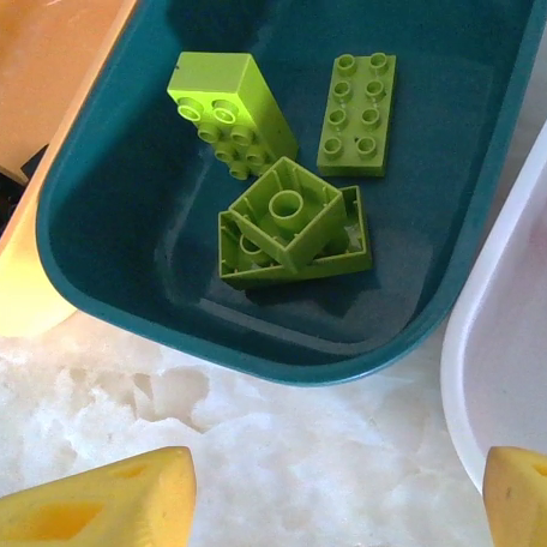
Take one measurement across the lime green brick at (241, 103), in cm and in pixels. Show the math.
Actual size: about 3.5 cm
Endpoints: (197, 127), (269, 89)
Apparent size = sqrt((269 - 197)^2 + (127 - 89)^2) = 81 px
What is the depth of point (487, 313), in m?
0.170
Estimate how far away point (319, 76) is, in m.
0.251
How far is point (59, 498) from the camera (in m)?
0.070
